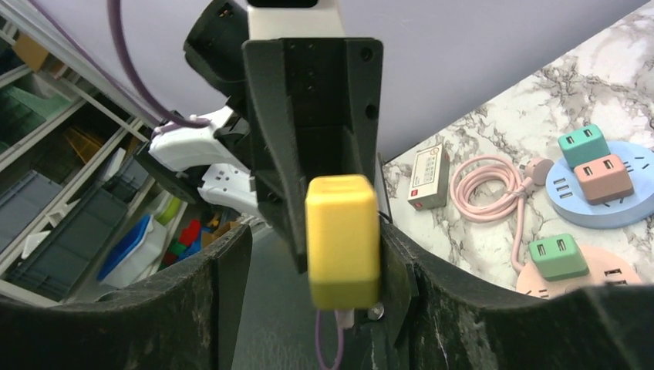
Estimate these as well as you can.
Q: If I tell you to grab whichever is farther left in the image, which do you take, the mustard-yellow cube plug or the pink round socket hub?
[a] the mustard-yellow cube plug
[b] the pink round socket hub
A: a
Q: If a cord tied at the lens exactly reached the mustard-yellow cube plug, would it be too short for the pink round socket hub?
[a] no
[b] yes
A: b
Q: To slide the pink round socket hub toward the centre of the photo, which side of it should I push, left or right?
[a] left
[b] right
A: b
